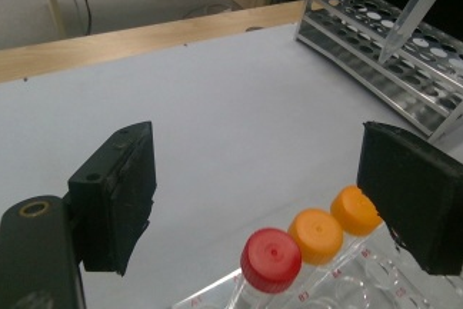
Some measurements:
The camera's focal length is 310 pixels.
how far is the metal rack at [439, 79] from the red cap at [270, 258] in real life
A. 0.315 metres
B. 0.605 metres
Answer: A. 0.315 metres
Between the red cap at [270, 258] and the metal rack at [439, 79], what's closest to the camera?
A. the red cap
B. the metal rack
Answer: A. the red cap
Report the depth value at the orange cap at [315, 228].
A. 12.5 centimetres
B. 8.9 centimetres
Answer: A. 12.5 centimetres
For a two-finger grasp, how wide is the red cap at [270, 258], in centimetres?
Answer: 2.0 centimetres
